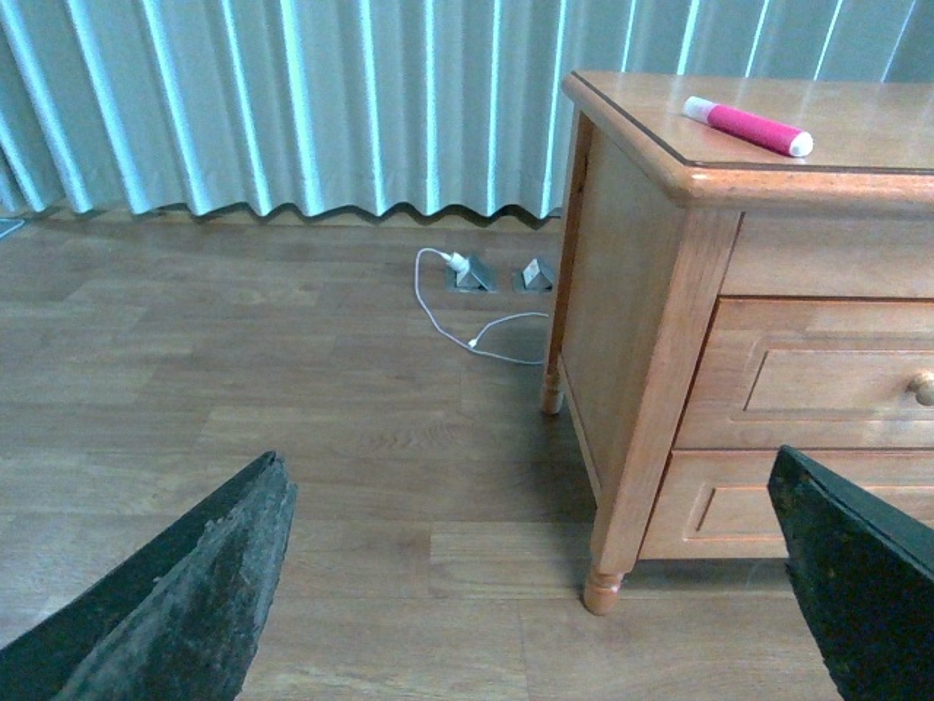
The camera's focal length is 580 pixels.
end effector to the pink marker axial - 32.5 centimetres.
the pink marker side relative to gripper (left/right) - Right.
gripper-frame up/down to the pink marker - Up: 0.4 centimetres.
